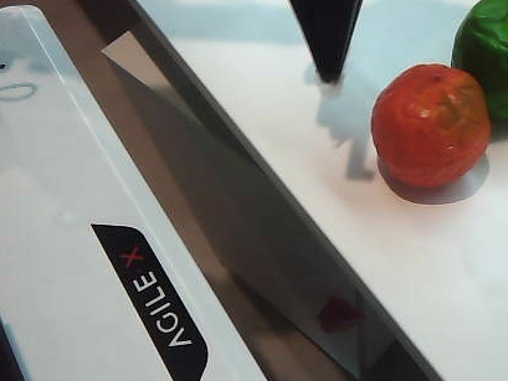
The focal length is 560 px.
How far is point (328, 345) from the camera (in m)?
1.005
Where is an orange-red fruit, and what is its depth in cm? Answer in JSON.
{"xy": [431, 124], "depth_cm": 32.7}
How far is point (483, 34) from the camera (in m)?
0.353
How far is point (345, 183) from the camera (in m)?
0.388
